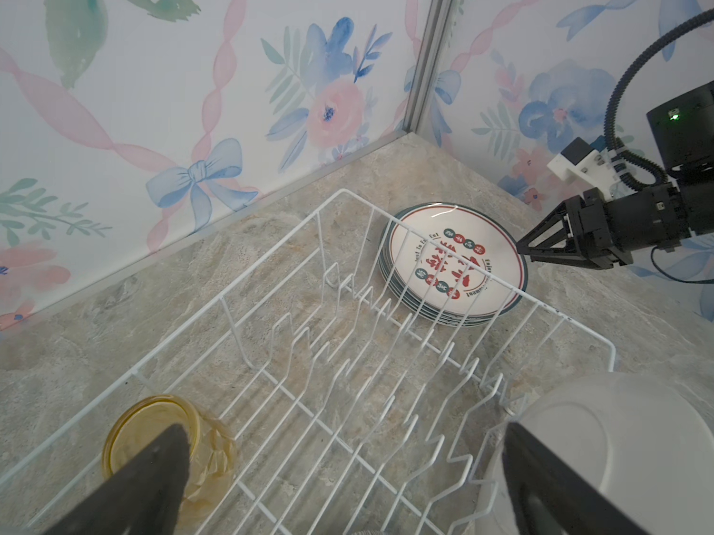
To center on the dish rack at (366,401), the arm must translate right.
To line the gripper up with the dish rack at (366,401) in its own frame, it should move 1.1in to the right and 8.4in down.
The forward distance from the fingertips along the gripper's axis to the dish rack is 7.7in.
